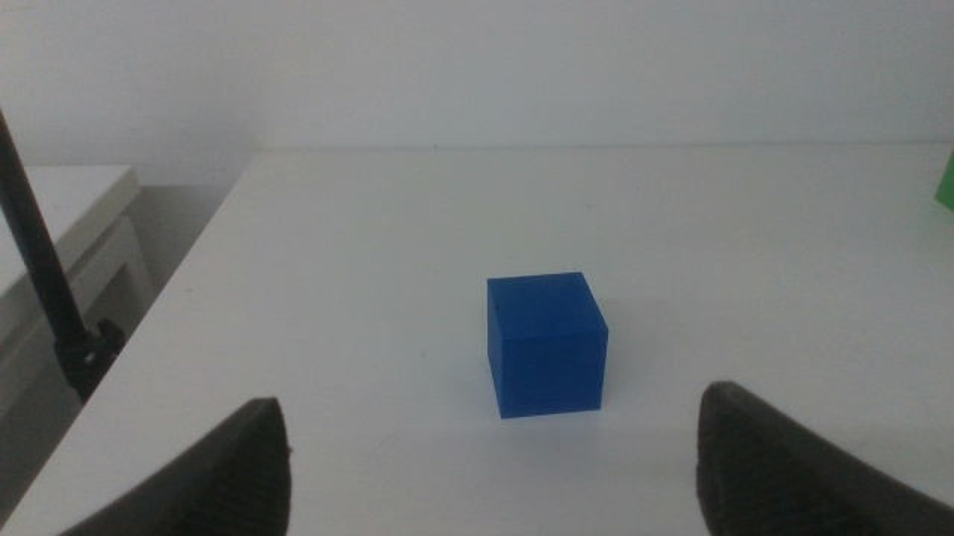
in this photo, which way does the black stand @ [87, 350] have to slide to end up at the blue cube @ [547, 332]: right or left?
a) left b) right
b
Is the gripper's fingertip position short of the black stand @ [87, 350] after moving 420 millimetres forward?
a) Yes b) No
b
